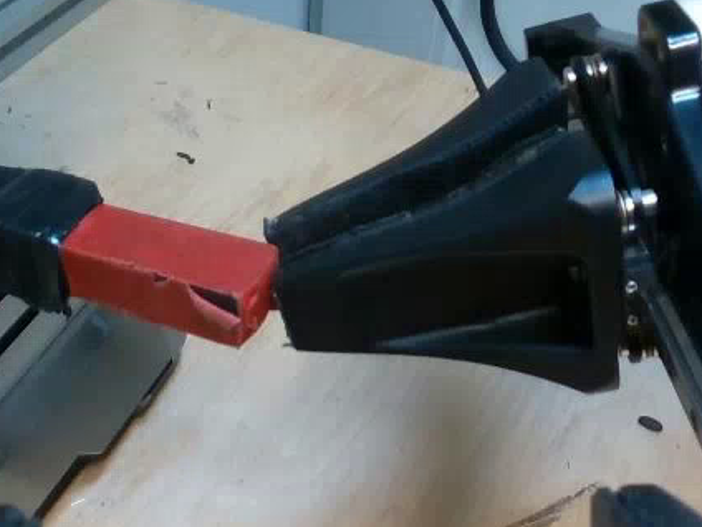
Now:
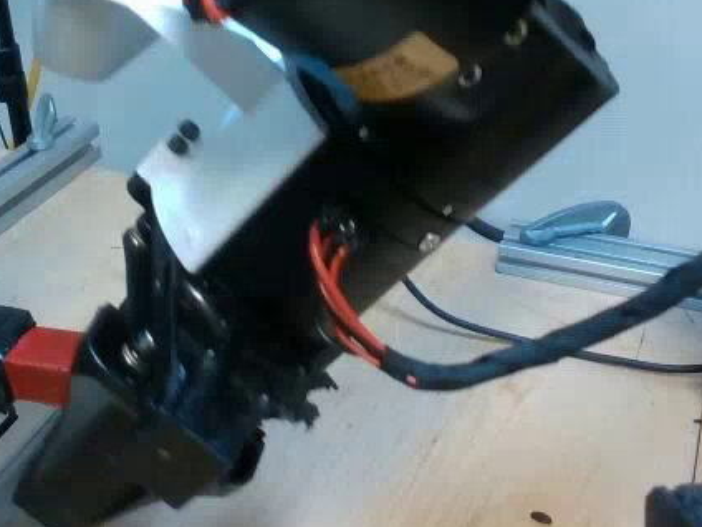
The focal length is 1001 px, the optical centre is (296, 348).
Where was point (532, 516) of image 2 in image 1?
[639, 421]
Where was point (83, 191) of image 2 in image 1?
[123, 14]
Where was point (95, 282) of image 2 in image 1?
[139, 122]
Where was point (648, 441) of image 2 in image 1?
out of view
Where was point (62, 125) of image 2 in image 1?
out of view
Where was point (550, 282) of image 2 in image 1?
hidden
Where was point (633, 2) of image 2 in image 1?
out of view
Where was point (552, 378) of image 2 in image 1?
hidden
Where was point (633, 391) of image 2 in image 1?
out of view
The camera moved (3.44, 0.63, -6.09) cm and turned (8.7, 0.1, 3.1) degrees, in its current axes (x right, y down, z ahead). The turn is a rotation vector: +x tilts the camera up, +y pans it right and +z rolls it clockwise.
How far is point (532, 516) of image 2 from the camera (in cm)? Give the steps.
Match in image 1: (639, 421)
Lens distortion: small
With the camera's turn undone = (639, 421) rotated by (-8.7, -0.1, -3.1) degrees = (652, 557)
Disparity in x = 652 - 532 = 120 px
Pixels from centre = 652 - 296 = 356 px
Depth = (focal length · move right - pixels from centre · move ahead) / disparity = (1001 · 3.44 - 356 · (-6.09)) / 120 = (3443.44 - (-2168.04)) / 120 = 5611.48 / 120 = 46.8 cm
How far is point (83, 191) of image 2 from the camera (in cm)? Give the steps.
Match in image 1: (123, 14)
Lens distortion: small
With the camera's turn undone = (123, 14) rotated by (-8.7, -0.1, -3.1) degrees = (114, 185)
Disparity in x = 114 - 83 = 31 px
Pixels from centre = 114 - 296 = -182 px
Depth = (focal length · move right - pixels from centre · move ahead) / disparity = (1001 · 3.44 - (-182) · (-6.09)) / 31 = (3443.44 - 1108.38) / 31 = 2335.06 / 31 = 75.3 cm
